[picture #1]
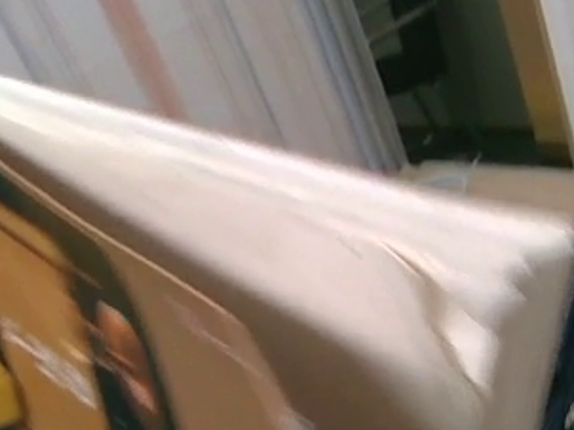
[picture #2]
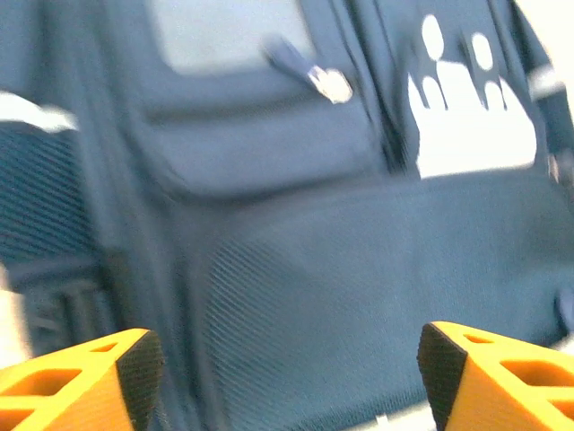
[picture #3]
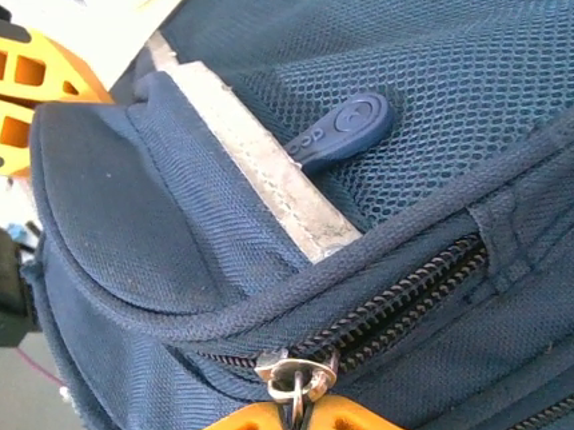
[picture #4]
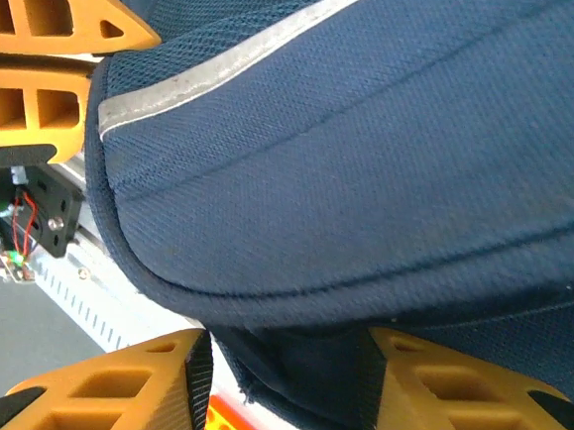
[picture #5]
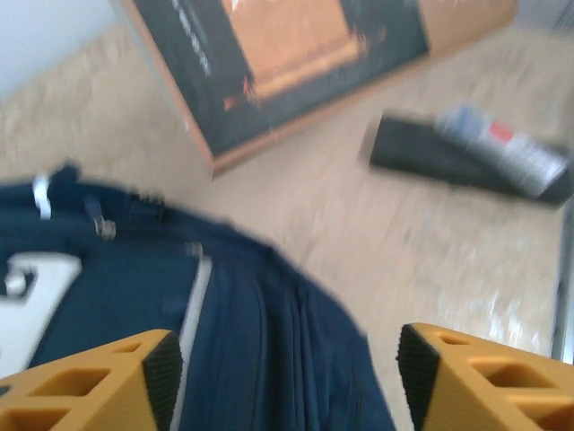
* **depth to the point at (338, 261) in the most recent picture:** 0.326 metres
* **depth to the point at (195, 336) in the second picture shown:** 0.148 metres
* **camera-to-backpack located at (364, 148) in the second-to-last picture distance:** 0.067 metres
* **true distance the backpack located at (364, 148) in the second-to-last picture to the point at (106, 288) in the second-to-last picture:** 0.322 metres
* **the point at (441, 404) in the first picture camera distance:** 0.103 metres
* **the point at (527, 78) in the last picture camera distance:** 0.468 metres
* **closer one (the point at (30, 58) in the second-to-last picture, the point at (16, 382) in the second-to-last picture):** the point at (30, 58) in the second-to-last picture
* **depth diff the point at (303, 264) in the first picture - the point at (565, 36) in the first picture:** -0.687 metres
